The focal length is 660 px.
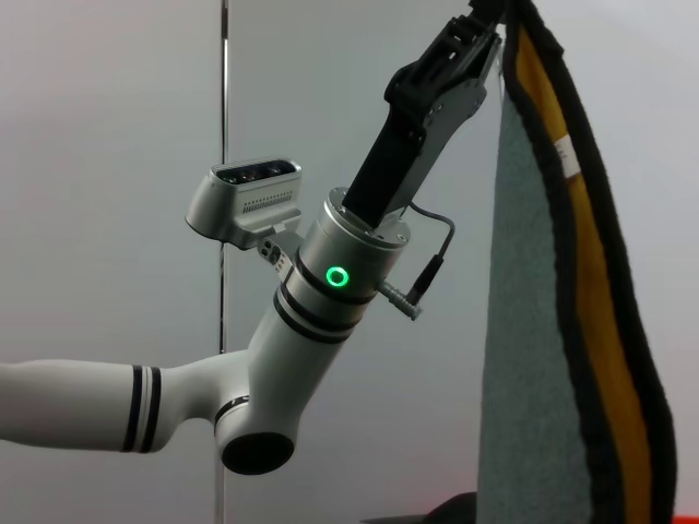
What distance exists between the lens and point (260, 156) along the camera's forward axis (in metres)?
0.809

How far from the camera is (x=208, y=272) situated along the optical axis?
75.0cm

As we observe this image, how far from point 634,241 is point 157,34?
608mm

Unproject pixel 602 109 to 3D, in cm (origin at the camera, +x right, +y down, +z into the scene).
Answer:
(29.7, -18.7, 80.7)

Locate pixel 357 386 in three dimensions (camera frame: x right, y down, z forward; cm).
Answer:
(0.1, 14.4, 77.2)

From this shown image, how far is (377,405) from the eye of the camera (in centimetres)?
77.4

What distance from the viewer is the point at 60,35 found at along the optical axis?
760 mm

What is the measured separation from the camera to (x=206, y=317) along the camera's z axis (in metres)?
0.736

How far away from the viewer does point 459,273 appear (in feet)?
2.835

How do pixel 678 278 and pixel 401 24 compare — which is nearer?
pixel 678 278

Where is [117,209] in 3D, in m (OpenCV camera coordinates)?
(-0.264, -0.061, 0.734)

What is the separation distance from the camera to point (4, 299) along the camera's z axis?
26.48 inches

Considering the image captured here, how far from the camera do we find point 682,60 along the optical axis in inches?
28.07

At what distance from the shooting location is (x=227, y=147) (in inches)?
31.45

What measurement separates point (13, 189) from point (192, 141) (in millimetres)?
198

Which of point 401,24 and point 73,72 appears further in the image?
point 401,24

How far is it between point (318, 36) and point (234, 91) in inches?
5.82

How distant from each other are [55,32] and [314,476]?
0.579 meters

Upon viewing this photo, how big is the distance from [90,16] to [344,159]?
1.116 feet

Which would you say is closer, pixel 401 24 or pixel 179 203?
pixel 179 203

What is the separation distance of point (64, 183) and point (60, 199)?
0.060ft
